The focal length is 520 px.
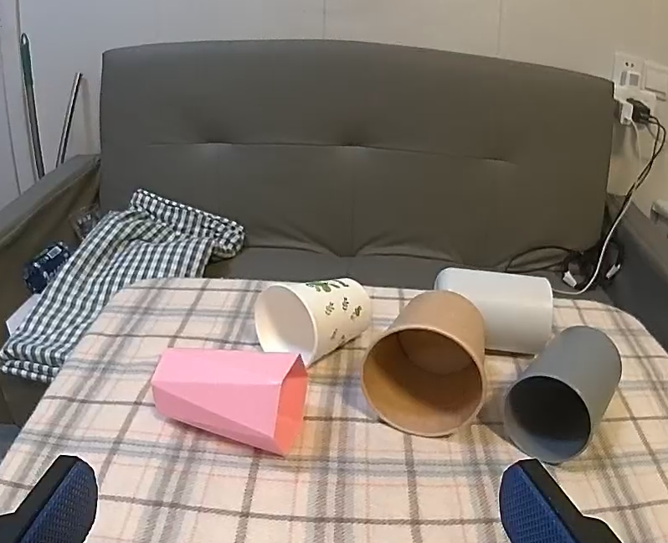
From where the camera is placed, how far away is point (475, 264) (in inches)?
43.45

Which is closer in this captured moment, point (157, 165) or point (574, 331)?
point (574, 331)

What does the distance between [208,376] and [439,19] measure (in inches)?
39.87

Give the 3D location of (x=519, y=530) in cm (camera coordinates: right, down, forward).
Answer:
(4.0, 5.4, 9.4)

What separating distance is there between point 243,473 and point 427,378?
165 millimetres

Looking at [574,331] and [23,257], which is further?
[23,257]

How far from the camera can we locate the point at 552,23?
101.7cm

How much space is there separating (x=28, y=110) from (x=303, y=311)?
1072 mm

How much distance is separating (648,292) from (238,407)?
0.882 metres

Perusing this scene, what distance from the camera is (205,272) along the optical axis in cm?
97.6

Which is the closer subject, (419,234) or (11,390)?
(11,390)

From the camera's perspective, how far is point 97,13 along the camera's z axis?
1054 mm

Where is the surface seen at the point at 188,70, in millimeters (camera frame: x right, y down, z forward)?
(-305, -440, 1026)

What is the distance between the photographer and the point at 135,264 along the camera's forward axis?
2.891ft

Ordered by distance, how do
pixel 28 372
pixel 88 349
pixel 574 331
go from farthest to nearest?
pixel 28 372 → pixel 88 349 → pixel 574 331

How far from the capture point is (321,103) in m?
1.032

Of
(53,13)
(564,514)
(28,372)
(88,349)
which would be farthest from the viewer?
(53,13)

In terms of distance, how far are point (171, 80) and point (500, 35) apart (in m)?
0.737

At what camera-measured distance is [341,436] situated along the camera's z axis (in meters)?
0.348

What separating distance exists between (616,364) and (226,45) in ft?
3.192

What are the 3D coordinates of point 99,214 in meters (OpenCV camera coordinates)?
(-0.538, -0.139, 1.099)

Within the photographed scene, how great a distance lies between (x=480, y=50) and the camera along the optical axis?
3.493 ft

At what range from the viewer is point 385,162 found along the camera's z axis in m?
1.057
